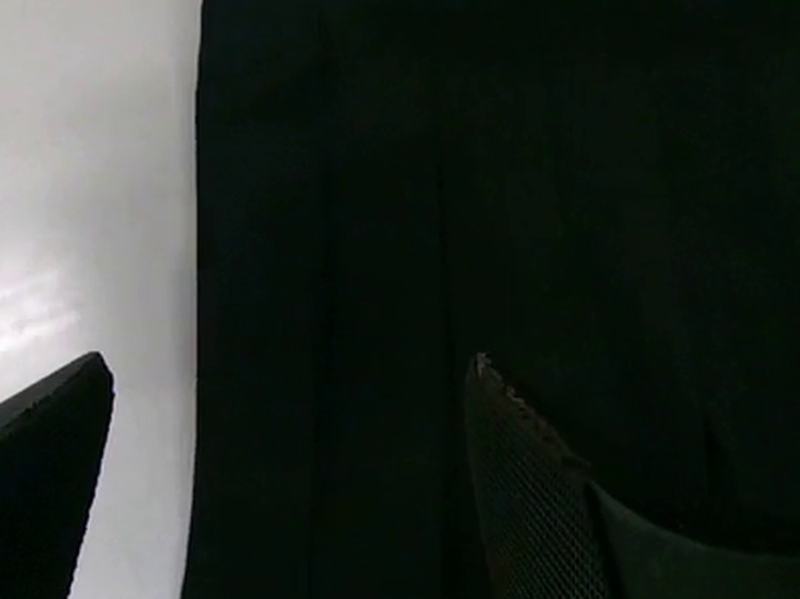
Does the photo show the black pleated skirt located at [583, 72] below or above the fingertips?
In the photo, the black pleated skirt located at [583, 72] is above the fingertips.

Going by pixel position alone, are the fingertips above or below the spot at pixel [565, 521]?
In the frame, the fingertips are above the spot at pixel [565, 521].

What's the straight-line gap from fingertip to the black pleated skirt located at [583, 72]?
I'd put it at 23.4 centimeters.

